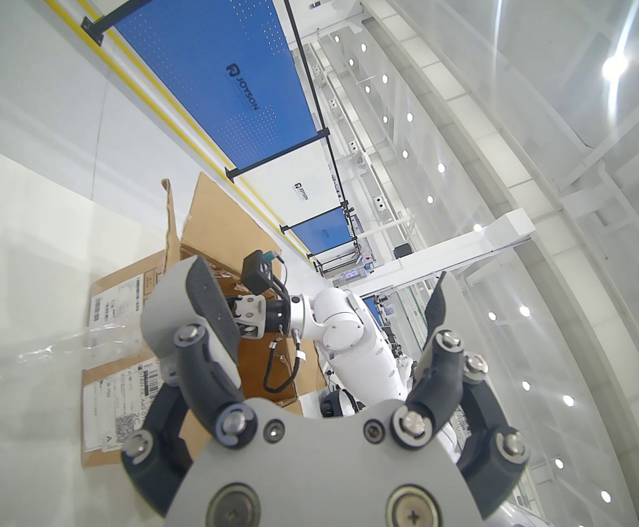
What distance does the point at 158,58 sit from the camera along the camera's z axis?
4.937ft

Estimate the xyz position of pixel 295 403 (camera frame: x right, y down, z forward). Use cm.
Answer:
(-5.9, 27.7, 46.5)

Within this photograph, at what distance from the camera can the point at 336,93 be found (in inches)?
296.95

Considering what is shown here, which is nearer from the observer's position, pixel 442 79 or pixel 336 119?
pixel 442 79

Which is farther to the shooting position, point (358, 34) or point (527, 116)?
point (358, 34)

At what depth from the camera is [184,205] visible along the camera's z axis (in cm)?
164.2

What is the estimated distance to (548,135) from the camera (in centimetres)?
401.1

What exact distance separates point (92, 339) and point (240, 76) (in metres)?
2.120

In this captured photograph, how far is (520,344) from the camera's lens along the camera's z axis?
5387 millimetres

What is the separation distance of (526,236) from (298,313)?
227.91 inches

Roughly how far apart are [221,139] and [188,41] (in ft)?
2.542

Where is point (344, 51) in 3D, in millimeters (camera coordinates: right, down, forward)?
(651, -7225, 7769)

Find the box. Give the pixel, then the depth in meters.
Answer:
(209, 234), 0.360 meters

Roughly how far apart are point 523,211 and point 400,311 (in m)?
3.761

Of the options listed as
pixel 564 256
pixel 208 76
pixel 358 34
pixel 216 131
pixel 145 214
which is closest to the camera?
pixel 145 214

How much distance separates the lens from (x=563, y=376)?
4.438 m

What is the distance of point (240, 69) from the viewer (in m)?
1.700

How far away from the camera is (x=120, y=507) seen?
0.255 metres
